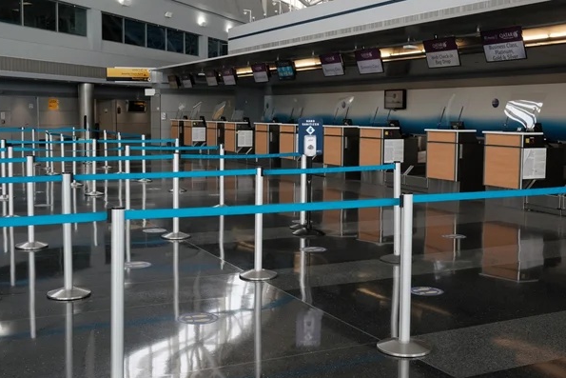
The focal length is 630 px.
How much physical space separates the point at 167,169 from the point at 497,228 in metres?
11.6

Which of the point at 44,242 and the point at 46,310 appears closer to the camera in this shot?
the point at 46,310

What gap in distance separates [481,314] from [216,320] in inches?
84.8

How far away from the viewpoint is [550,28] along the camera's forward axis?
11.7 m

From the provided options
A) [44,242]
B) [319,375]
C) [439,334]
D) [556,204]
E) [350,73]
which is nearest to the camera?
[319,375]

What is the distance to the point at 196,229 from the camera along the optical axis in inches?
351

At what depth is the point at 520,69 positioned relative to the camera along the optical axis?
548 inches

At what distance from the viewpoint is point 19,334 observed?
4527mm

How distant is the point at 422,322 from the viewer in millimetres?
4920

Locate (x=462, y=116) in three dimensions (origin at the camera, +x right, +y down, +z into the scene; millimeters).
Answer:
(4405, -1773, 15356)

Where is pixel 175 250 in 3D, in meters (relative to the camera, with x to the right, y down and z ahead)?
(-1.29, 0.74, 7.49)

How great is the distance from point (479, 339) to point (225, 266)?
3.01m

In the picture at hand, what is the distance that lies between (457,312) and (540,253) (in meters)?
2.85

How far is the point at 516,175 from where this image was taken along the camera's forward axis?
37.1 ft

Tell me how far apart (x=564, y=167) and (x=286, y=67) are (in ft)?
27.7

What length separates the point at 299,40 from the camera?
15.3m

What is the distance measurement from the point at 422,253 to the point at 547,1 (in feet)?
14.3

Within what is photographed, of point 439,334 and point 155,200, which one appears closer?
point 439,334

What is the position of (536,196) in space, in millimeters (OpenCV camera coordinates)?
(4559, 135, 11292)

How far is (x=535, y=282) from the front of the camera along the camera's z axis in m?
6.17

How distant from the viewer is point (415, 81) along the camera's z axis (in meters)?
16.7

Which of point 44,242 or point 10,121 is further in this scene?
point 10,121

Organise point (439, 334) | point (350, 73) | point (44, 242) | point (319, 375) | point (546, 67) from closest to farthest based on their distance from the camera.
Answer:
1. point (319, 375)
2. point (439, 334)
3. point (44, 242)
4. point (546, 67)
5. point (350, 73)
